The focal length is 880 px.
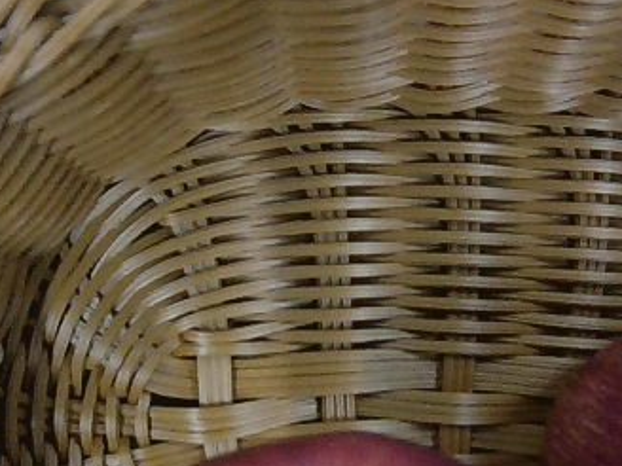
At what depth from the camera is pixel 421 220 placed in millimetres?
213

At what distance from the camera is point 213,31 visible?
0.162 metres

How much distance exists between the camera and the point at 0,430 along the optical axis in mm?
199

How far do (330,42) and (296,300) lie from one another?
0.062m

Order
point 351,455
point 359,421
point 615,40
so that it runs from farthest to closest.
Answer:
point 359,421 → point 615,40 → point 351,455

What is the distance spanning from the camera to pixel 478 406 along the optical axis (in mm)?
218

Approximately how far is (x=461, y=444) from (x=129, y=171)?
10.5 cm

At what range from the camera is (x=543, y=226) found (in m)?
0.217

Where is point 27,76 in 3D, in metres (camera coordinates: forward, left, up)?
(0.142, 0.046, 0.025)

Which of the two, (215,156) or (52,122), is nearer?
(52,122)

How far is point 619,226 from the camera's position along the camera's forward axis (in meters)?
0.224

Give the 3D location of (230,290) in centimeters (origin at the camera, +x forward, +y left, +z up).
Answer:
(20.5, 1.9, -1.4)

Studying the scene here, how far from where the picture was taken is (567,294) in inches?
8.62

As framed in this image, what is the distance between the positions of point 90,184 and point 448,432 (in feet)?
0.347

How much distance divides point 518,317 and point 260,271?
6.5 cm

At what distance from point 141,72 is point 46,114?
0.064 ft

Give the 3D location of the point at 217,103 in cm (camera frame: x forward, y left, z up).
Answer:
(18.8, 2.0, 2.8)

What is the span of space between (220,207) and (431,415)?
0.238 ft

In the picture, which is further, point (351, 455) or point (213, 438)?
point (213, 438)

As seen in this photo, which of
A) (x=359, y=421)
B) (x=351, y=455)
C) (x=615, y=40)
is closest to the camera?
(x=351, y=455)

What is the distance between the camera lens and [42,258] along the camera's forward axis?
19.4 centimetres

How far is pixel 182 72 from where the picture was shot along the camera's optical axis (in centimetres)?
17.2
